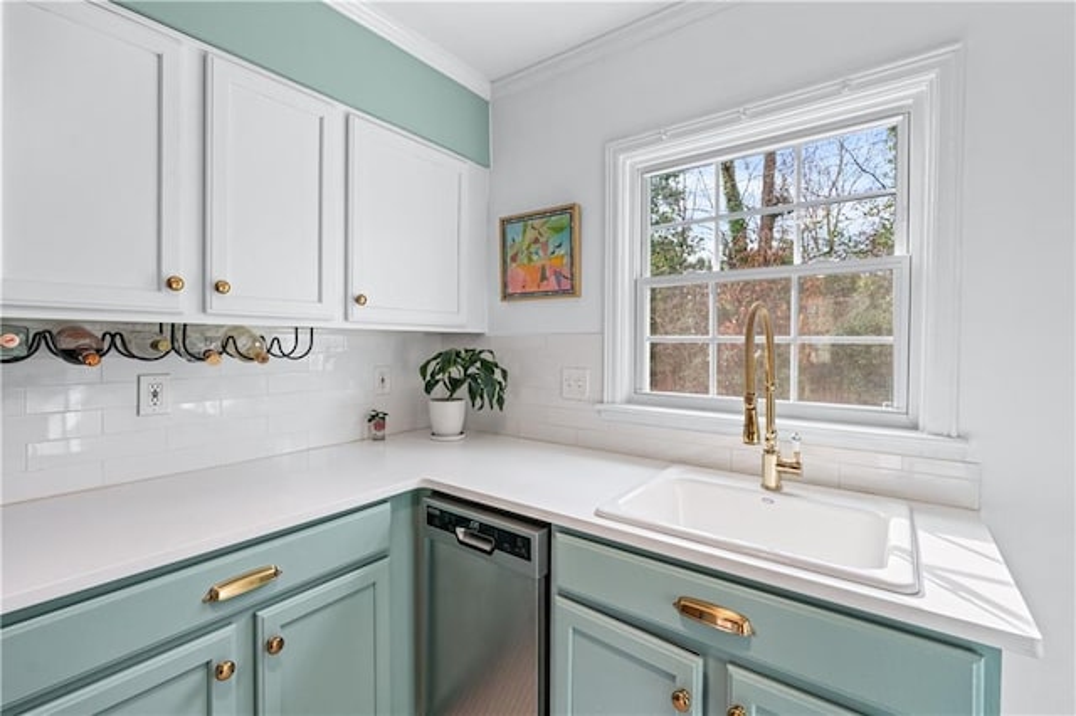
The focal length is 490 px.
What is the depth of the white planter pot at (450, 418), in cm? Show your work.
Endpoints: (445, 399), (445, 438)
Real size ≈ 16.3 cm
Size in pixels = 438 - 399 = 39 px
Distance from the camera = focal length · real size / size in pixels = 490 · 16.3 / 39 = 204.8 cm
